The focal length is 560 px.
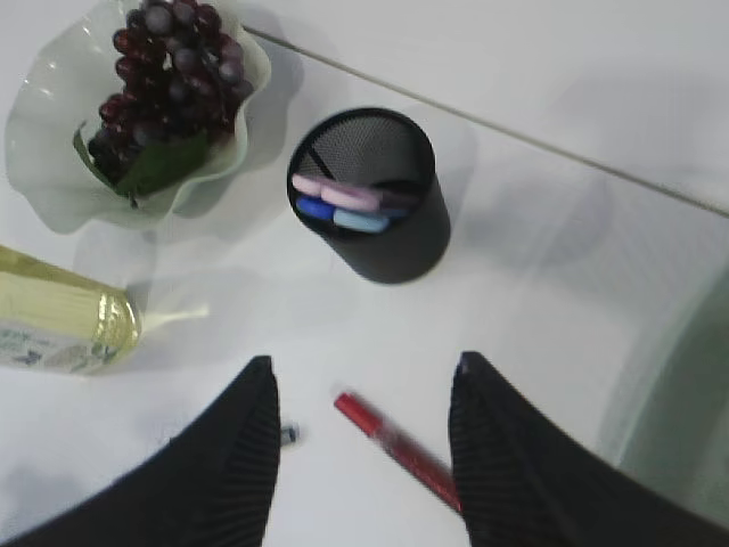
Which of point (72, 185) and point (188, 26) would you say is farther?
point (72, 185)

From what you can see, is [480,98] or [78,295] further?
[480,98]

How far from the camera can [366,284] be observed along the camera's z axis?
0.390 metres

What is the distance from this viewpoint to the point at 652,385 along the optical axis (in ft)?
1.067

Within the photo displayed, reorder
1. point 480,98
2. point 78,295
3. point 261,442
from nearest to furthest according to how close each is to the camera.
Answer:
point 261,442
point 78,295
point 480,98

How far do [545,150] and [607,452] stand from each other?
19.5 cm

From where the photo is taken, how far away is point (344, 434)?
363mm

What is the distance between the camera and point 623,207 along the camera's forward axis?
14.15 inches

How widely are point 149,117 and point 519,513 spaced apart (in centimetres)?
42.1

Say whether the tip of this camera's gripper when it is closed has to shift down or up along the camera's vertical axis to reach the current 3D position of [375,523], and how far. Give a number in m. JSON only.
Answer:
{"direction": "down", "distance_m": 0.139}

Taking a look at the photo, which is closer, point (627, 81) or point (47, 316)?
point (47, 316)

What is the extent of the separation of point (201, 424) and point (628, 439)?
0.984 ft

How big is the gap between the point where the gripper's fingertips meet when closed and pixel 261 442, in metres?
0.028

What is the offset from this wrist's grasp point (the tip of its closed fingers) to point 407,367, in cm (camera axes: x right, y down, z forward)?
(2.7, 5.0, 24.4)

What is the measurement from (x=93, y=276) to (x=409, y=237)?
0.283 meters

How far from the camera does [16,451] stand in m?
0.420

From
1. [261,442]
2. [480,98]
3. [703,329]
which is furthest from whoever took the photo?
[480,98]

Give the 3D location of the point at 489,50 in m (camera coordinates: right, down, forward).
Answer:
(0.092, -0.152, 0.425)

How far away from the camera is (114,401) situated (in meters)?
0.412

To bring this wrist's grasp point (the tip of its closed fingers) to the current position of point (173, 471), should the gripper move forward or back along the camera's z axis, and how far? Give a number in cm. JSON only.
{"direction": "back", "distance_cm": 4.5}

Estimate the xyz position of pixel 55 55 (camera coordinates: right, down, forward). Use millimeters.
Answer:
(-258, -163, 467)

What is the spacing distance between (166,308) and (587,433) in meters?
0.302

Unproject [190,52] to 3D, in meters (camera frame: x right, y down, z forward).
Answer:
(-0.125, -0.141, 0.399)

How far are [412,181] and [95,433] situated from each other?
0.291m

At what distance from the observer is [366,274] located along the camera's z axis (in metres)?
0.371

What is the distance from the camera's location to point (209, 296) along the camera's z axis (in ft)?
1.374

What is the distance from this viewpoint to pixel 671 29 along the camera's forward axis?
0.390 meters
